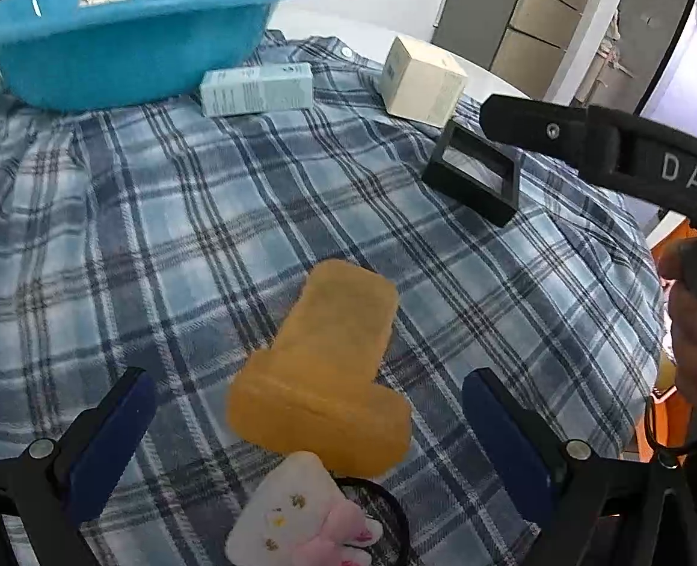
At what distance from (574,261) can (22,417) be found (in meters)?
0.344

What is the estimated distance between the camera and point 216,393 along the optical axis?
136 mm

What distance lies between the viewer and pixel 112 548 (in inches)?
3.37

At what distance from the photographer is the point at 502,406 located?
89 millimetres

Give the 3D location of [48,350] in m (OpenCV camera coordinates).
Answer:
(-0.129, 0.032, 0.120)

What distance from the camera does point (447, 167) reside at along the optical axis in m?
0.225

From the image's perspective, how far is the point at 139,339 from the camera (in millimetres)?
138

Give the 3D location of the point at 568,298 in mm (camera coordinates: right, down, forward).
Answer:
(149, 12, 218)

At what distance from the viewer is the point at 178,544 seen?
0.317ft

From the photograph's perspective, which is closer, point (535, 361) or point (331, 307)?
point (331, 307)

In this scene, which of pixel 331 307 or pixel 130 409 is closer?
pixel 130 409

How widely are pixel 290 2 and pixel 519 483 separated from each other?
1.755m

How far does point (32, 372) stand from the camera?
11.1cm

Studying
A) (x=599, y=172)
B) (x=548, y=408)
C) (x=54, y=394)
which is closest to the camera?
(x=599, y=172)

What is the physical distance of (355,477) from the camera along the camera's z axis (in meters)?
0.128

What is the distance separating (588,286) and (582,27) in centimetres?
207.2

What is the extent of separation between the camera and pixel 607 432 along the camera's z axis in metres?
0.165

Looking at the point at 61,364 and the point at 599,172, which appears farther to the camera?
the point at 61,364

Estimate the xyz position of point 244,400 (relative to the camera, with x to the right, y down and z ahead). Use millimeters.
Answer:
(-31, 37, 107)

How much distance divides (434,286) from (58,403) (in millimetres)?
189

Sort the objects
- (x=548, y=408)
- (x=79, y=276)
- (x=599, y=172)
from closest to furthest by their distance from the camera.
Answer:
(x=599, y=172) < (x=79, y=276) < (x=548, y=408)

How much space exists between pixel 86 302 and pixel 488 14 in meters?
1.883

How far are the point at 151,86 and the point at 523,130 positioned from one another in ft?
0.802
